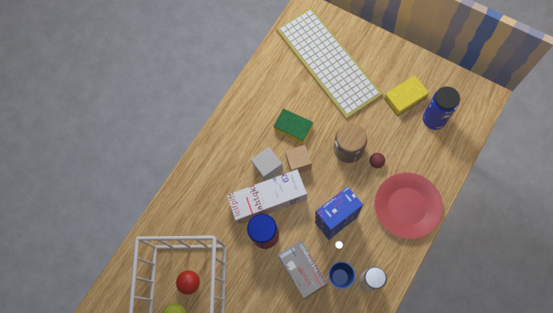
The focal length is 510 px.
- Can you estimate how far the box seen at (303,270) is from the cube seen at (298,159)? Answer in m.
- 0.29 m.
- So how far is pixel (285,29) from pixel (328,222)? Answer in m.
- 0.64 m.
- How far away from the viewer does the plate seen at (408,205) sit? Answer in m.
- 1.34 m.
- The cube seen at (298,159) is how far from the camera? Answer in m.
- 1.35 m.
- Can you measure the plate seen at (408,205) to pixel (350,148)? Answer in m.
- 0.23 m.
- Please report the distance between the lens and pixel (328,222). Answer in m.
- 1.19 m.
